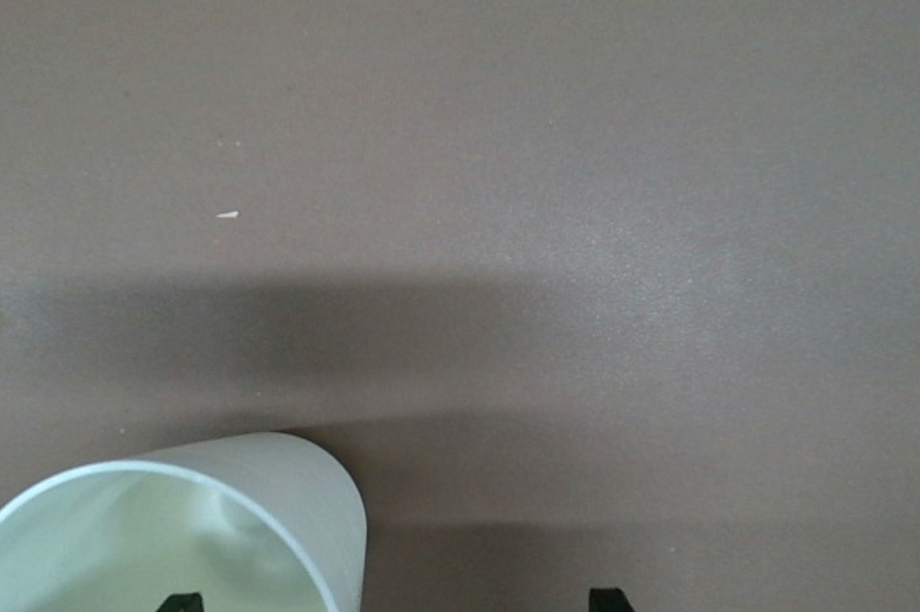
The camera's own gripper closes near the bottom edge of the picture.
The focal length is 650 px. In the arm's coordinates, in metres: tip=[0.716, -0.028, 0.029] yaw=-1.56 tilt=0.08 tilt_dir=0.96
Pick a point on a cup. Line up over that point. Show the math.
Cup: pixel (34, 582)
Spot straight below the gripper: (396, 602)
Error right in the image ≈ -0.072 m
Error up in the image ≈ 0.018 m
Image right, in the arm's axes = (cos(yaw), sin(yaw)) = (cos(-1.56), sin(-1.56)) = (0.011, -1.000)
Image up, in the arm's axes = (-sin(yaw), cos(yaw)) = (1.000, 0.011)
Move = error right * image right + error up * image up = -0.072 * (0.011, -1.000) + 0.018 * (1.000, 0.011) = (0.017, 0.072) m
New position = tip + move = (0.716, -0.028) + (0.017, 0.072) = (0.733, 0.044) m
Distance to move = sqrt(0.017^2 + 0.072^2) = 0.074 m
Lined up to begin with (within 0.02 m)? 0.074 >= 0.02, so no
